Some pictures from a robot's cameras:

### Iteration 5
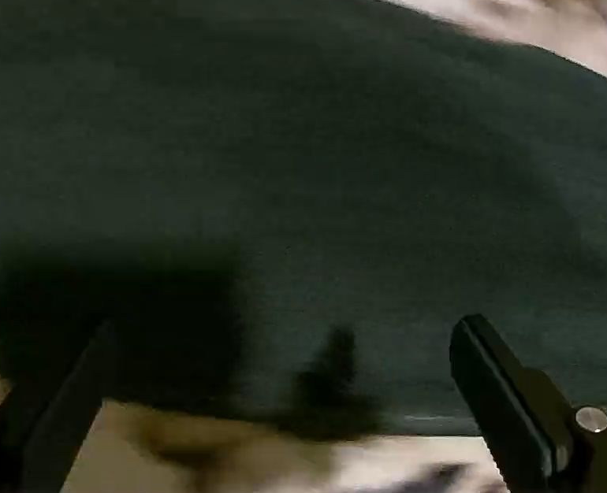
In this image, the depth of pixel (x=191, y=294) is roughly 16.3 cm.
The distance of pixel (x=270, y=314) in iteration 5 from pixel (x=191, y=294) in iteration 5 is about 2.8 cm.
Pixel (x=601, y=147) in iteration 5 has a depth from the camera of 16.0 cm.

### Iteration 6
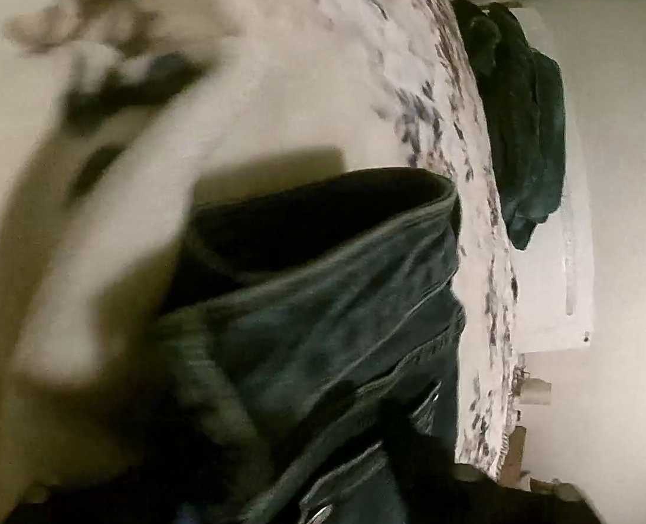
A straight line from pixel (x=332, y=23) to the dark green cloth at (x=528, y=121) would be 110.8 cm long.
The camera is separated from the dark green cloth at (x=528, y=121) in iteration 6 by 97.8 cm.
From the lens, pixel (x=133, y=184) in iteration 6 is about 8.1 cm away.
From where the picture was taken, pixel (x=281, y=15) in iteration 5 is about 15.3 cm away.
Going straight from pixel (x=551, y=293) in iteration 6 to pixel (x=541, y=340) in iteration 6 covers 26.7 cm.
